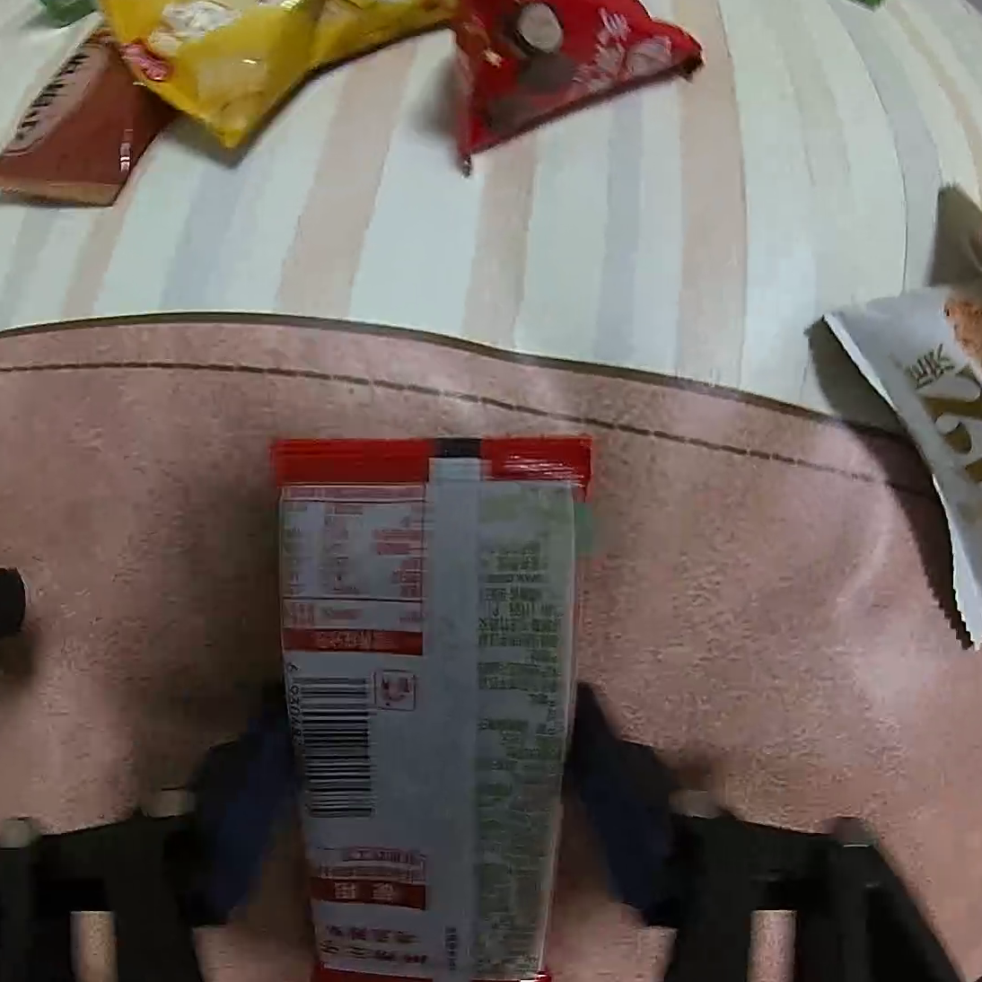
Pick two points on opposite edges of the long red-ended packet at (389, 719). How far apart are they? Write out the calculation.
Physical size ≈ 4.8 cm
Endpoints: (288, 721), (571, 718)
Size in the image = sqrt((571 - 288)^2 + (721 - 718)^2) = 283 px
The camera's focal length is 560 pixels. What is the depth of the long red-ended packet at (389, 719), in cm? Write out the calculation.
Distance = focal length * physical size / size in the image = 560 * 4.8 / 283 = 9.5 cm
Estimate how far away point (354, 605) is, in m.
0.088
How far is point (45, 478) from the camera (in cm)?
12.1
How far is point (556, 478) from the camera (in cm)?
8.5
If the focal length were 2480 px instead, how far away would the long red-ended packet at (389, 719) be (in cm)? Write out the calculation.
Distance = focal length * physical size / size in the image = 2480 * 4.8 / 283 = 42.1 cm
